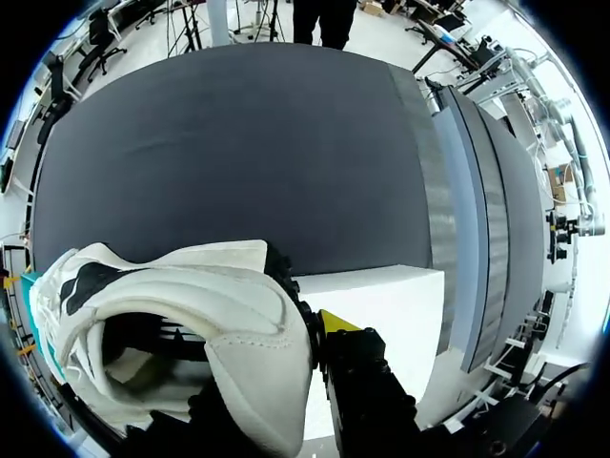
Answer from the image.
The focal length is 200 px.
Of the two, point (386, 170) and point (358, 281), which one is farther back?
point (386, 170)
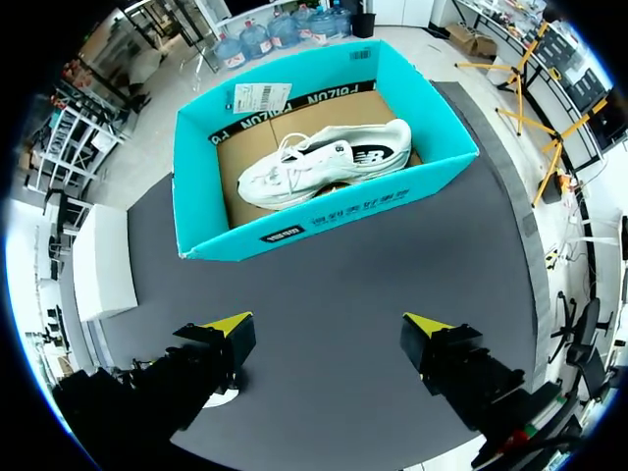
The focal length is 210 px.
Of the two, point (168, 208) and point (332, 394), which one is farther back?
point (168, 208)
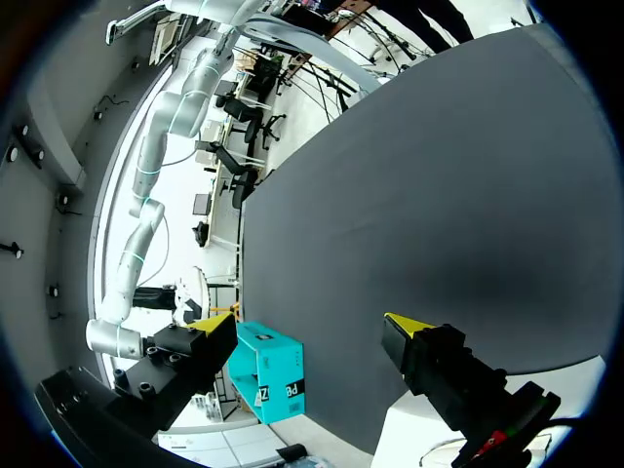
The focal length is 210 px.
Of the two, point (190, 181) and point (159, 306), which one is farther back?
point (190, 181)
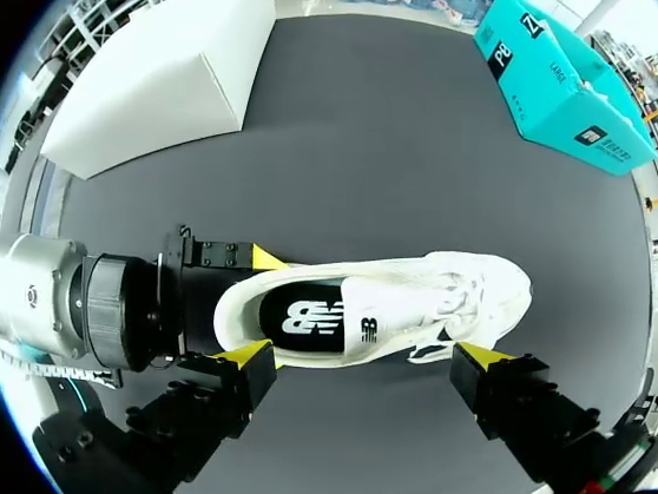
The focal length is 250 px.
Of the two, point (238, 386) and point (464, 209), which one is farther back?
point (464, 209)
